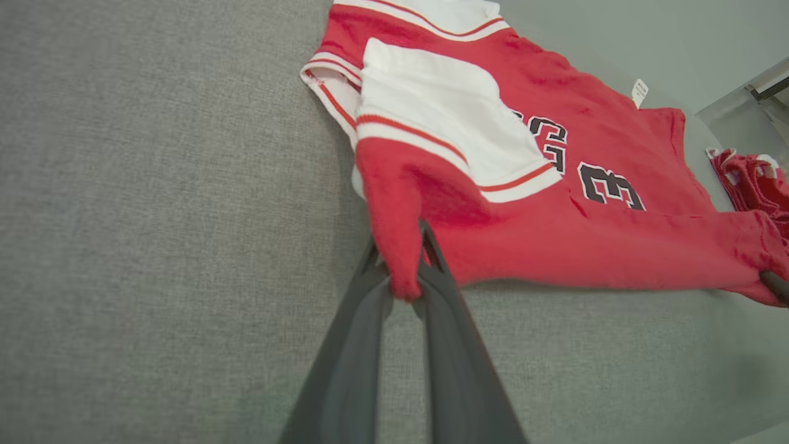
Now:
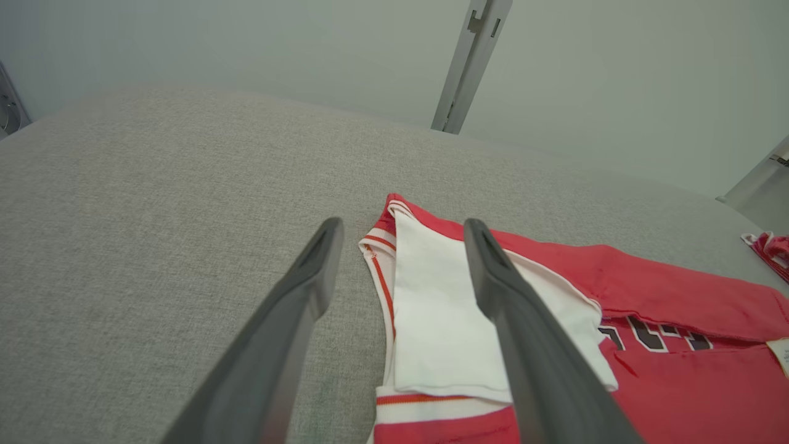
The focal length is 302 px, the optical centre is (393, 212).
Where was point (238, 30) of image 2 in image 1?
out of view
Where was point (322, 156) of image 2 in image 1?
out of view
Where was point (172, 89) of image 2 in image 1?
out of view
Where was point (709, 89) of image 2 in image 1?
out of view
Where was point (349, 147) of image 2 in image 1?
out of view
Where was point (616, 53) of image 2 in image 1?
out of view
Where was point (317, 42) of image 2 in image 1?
out of view
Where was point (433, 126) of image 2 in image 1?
out of view
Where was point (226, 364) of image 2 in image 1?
on the gripper
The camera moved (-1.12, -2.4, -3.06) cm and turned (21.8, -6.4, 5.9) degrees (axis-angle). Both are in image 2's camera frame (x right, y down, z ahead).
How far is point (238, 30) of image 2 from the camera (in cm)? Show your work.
Same point in image 1: out of view, so can't triangulate
Depth by eye ≈ 57.8 cm
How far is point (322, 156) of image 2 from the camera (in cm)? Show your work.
Same point in image 1: out of view, so can't triangulate
Depth by eye ≈ 30.5 cm
